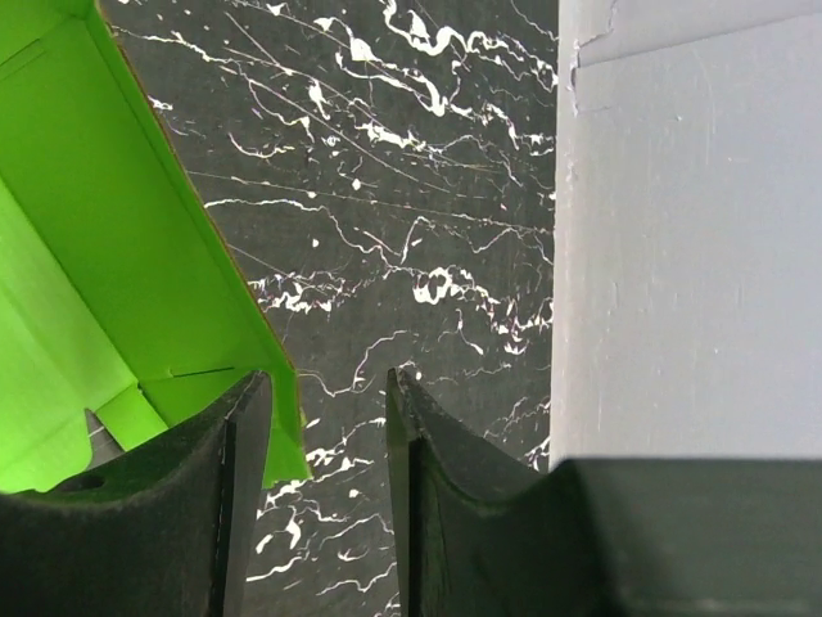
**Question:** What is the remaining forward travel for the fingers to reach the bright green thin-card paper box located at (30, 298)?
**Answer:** 6 centimetres

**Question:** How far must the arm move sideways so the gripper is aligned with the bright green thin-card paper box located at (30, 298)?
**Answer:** Left by 12 centimetres

